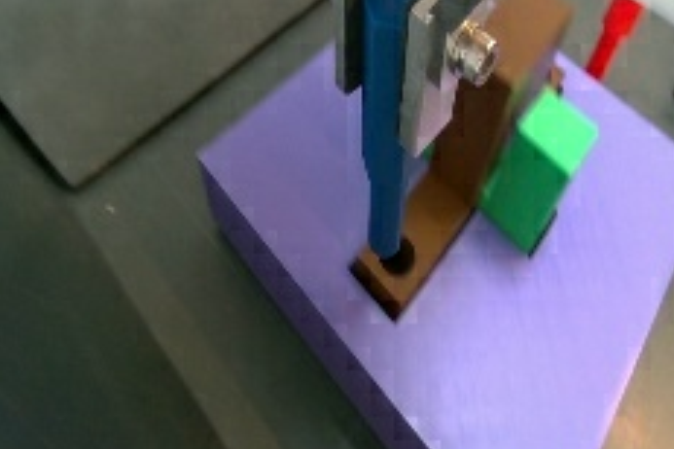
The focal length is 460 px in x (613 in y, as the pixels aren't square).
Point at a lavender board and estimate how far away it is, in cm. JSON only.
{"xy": [500, 389], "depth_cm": 21.7}
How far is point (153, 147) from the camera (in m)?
0.33
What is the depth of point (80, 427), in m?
0.24
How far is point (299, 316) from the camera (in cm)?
25.7
